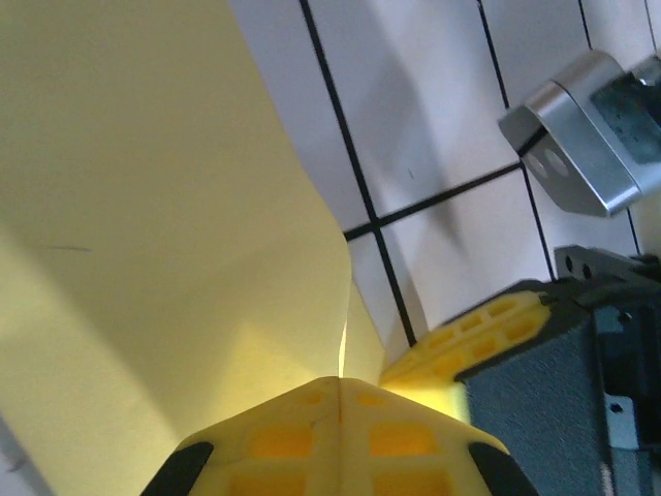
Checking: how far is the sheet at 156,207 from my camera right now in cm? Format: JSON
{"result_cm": 11.0}
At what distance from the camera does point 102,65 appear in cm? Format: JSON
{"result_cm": 10.5}
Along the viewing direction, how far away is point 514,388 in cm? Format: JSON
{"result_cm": 10.7}
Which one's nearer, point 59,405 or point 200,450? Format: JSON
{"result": "point 200,450"}
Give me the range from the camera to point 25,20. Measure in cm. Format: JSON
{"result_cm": 9.7}
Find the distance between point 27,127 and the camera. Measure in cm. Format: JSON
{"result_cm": 9.6}
